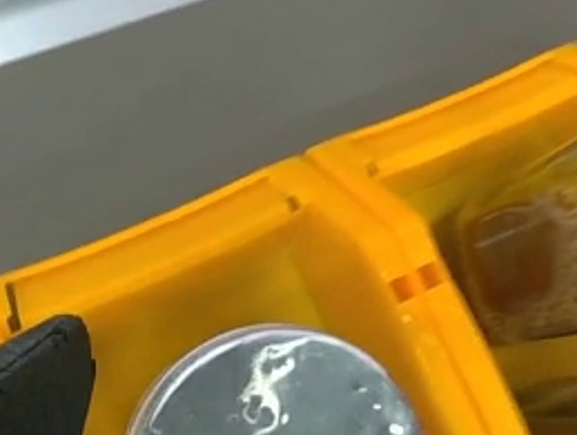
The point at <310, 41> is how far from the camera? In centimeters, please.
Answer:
34.7
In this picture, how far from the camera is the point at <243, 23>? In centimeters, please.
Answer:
34.4
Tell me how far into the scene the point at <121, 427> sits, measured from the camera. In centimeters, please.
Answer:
29.6
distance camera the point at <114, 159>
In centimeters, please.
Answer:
32.2
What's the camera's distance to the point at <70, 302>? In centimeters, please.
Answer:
26.4
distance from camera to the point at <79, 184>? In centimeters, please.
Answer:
31.8
